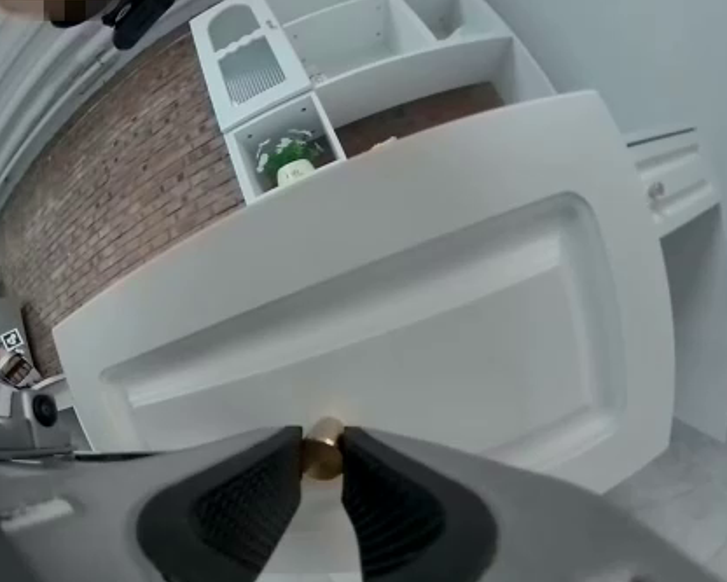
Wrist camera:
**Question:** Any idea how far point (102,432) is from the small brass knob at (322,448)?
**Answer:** Best guess: 16.2 cm.

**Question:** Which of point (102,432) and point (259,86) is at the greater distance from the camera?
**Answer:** Farther: point (259,86)

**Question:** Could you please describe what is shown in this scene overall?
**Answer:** A gripper with dark, ridged fingertips is holding a knob on a white panelled door or drawer front. Behind it are white shelves with a potted plant, set against a brick-patterned surface. The view is curved and tilted, as through a wide-angle lens.

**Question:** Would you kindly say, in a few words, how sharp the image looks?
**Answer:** Slightly soft and blurry

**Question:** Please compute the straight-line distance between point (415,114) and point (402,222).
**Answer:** That's roughly 109.4 cm.

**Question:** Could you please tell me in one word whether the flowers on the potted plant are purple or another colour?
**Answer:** White

